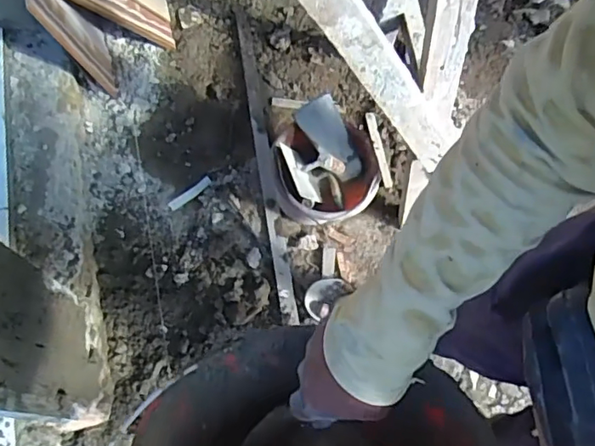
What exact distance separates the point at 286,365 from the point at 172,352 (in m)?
0.717

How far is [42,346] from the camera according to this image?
887 millimetres

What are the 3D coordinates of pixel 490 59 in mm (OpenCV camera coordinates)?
(520, -445, 1520)

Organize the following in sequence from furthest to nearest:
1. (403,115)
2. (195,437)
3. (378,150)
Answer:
(378,150)
(403,115)
(195,437)

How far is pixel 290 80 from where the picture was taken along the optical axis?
1.499 meters

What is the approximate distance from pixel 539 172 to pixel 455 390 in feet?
0.778

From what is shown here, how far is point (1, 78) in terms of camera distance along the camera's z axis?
4.371 feet

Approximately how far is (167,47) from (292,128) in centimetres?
54.3

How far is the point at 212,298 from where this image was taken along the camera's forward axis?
4.128 ft

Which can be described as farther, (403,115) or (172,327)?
(172,327)

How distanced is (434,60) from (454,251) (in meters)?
0.582

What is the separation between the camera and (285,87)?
1.486m

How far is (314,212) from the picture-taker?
1174 mm

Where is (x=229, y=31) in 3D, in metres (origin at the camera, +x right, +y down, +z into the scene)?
(-0.195, -0.543, 1.560)

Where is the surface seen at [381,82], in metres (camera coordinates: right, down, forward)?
(0.128, -0.216, 0.858)

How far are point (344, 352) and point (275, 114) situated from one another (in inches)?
42.94

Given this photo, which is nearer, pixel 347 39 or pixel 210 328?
pixel 347 39

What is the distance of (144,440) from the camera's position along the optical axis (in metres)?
0.451

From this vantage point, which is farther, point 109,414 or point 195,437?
point 109,414

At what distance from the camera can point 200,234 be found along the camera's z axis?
4.375 ft

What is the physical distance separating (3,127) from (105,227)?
0.338 m

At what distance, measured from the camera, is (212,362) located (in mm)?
524

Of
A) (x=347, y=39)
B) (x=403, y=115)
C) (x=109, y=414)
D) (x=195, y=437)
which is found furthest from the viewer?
(x=109, y=414)
